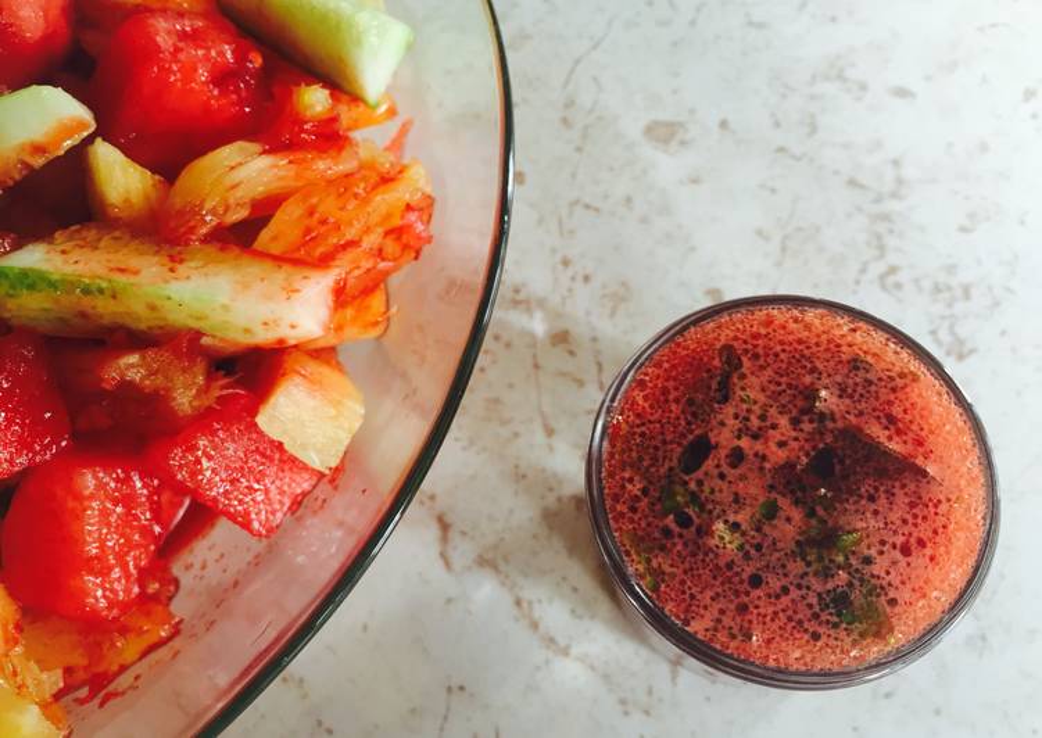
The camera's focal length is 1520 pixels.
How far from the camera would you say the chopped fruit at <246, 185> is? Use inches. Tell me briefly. About 11.1 inches from the camera.
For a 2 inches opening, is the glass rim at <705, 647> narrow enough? no
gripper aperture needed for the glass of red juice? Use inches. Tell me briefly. Around 2.9 inches, I'd say.
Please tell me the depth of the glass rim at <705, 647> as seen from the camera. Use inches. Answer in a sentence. I'd say 11.1 inches.
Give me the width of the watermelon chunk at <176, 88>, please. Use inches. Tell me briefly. 1.3 inches, roughly.
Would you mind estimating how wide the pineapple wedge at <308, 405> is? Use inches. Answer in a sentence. My estimate is 0.7 inches.
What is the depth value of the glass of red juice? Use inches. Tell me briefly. Somewhere near 11.2 inches.
